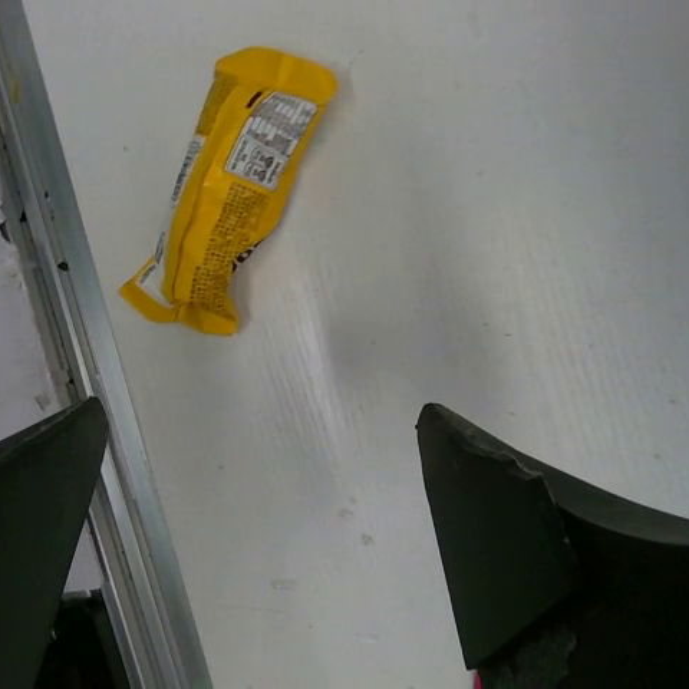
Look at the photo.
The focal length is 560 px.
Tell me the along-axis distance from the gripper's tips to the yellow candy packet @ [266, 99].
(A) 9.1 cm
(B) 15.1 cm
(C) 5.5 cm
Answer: B
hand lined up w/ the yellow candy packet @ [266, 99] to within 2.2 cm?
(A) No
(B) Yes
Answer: B
